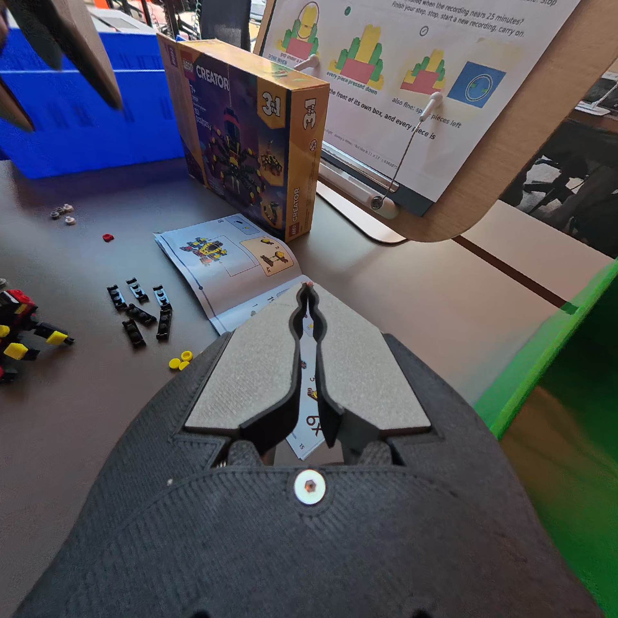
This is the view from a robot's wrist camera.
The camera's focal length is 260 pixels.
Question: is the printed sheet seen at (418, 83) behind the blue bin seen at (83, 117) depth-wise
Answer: No

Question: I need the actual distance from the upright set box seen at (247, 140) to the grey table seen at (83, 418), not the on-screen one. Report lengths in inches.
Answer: 10.2in

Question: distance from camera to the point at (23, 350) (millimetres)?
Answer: 169mm

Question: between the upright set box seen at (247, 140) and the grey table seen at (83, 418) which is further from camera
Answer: The upright set box

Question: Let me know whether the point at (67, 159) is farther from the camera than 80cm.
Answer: No

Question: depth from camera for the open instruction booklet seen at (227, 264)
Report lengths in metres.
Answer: 0.242m

